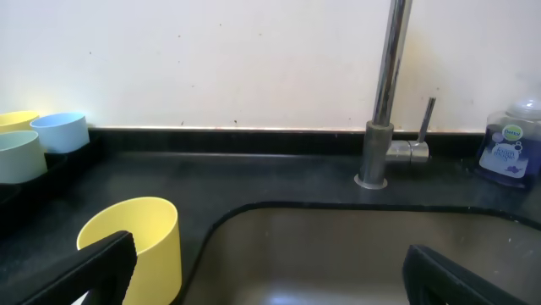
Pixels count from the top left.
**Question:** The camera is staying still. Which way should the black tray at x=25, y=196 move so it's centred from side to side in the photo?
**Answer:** right

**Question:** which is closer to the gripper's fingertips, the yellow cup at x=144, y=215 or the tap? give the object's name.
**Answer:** yellow cup

